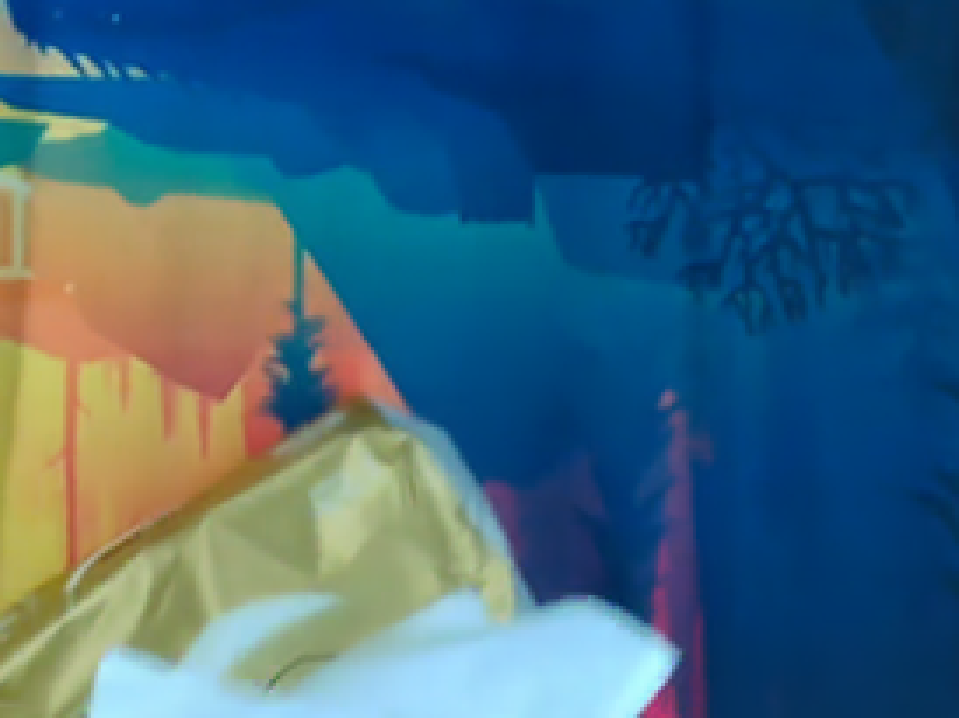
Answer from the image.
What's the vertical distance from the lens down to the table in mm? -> About 400 mm.
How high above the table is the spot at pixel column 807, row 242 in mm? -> About 0 mm.
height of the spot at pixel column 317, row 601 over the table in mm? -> About 49 mm.
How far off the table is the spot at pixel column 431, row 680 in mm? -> About 79 mm.
